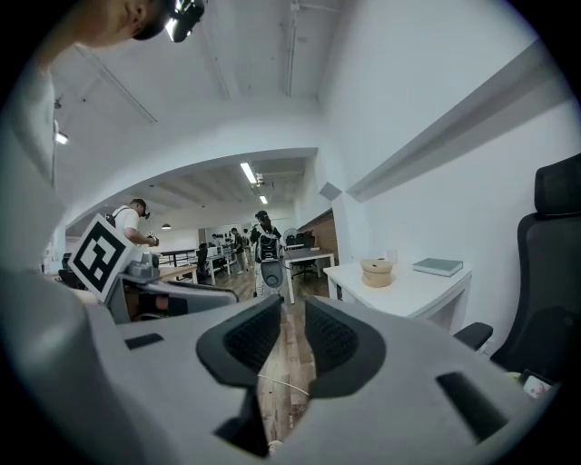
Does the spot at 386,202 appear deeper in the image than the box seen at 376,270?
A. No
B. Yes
B
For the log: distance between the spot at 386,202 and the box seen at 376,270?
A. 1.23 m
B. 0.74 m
B
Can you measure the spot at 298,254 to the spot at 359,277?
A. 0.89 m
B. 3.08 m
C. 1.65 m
C
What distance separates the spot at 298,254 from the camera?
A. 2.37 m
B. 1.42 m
A
